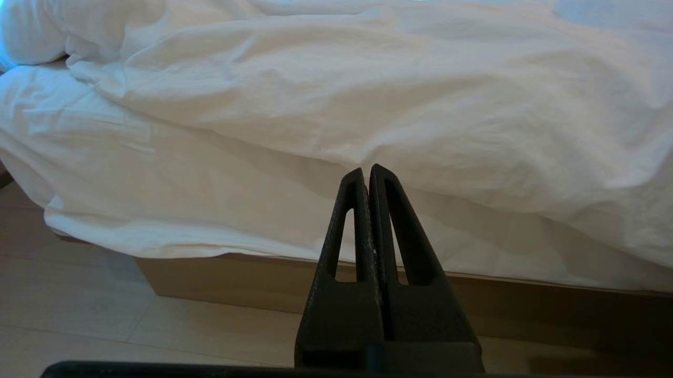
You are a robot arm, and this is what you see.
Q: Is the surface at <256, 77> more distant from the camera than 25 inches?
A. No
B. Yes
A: A. No
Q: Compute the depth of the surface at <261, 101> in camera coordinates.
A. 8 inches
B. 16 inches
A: B. 16 inches
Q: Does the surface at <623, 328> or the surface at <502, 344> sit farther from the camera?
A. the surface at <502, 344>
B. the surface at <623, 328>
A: A. the surface at <502, 344>
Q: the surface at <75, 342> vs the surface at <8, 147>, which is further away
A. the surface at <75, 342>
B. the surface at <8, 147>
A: A. the surface at <75, 342>
